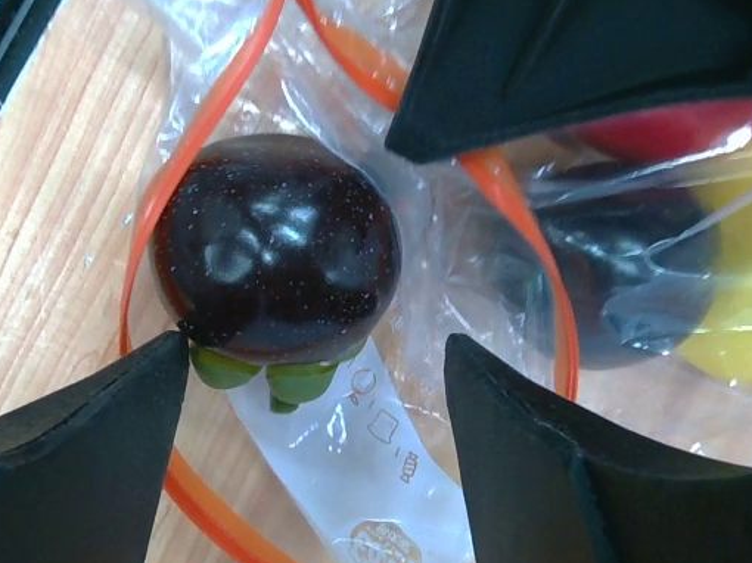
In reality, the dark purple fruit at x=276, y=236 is 5.8 centimeters wide.
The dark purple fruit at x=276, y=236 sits 12.9 centimeters from the camera.
